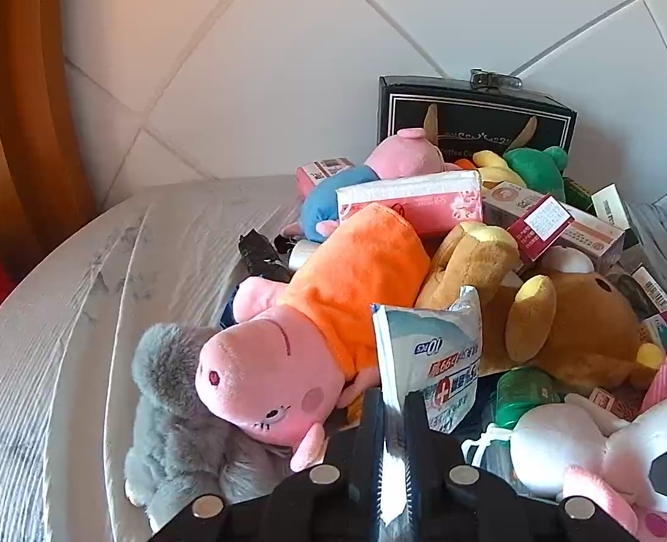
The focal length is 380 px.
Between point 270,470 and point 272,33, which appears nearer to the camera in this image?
point 270,470

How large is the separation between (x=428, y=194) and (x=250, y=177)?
1.458 feet

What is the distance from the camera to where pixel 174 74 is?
543mm

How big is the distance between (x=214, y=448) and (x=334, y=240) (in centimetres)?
15.8

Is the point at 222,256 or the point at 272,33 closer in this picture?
the point at 222,256

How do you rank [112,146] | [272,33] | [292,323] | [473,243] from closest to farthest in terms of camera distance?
[473,243] < [292,323] < [272,33] < [112,146]

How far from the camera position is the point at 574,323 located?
196mm

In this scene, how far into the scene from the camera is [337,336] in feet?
0.741

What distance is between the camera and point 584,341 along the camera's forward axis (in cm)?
19.2

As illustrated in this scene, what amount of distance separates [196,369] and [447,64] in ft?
1.807

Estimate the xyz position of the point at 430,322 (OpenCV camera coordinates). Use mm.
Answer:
(31, 16, 119)

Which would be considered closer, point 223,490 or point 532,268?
point 223,490

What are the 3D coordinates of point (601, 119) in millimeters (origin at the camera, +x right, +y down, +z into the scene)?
(466, -291, 512)

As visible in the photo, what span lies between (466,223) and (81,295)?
0.456 metres

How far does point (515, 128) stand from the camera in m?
0.441

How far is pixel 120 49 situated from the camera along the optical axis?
50.7 centimetres

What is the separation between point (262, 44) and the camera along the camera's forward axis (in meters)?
0.515

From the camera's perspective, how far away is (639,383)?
0.605 feet

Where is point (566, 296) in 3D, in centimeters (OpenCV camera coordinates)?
(14.6, 1.4, 20.4)

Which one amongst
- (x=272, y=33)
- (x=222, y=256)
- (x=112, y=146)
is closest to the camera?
(x=222, y=256)

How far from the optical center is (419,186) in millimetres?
276

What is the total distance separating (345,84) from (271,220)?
0.249 metres

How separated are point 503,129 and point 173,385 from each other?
477 mm
